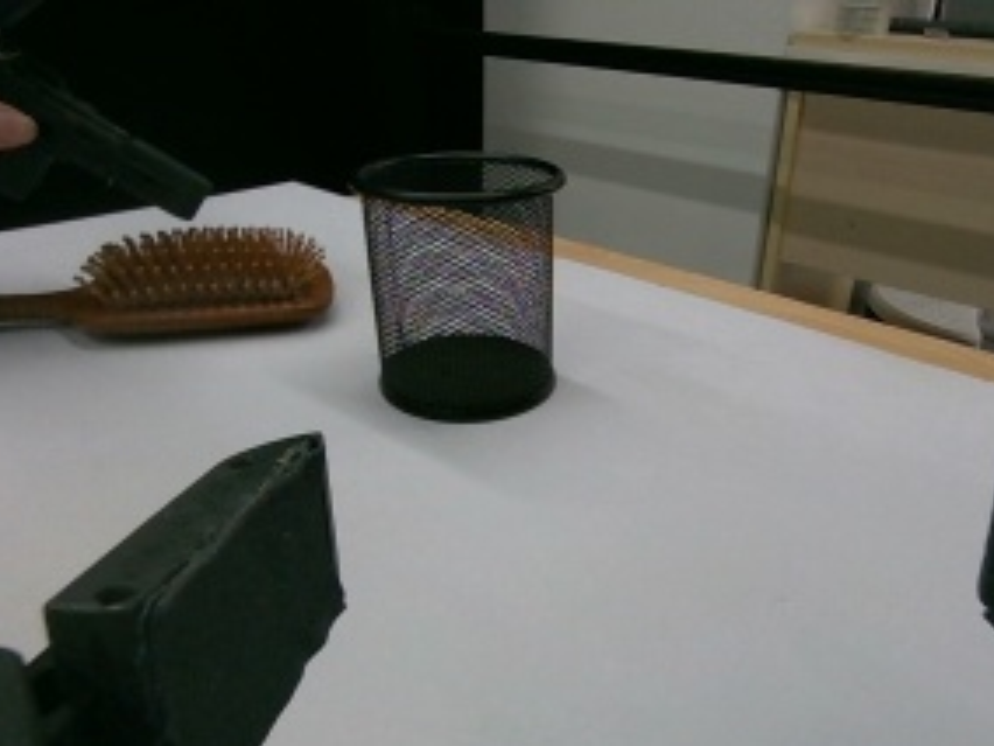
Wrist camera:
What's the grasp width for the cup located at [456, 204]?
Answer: Around 2.9 in, I'd say.
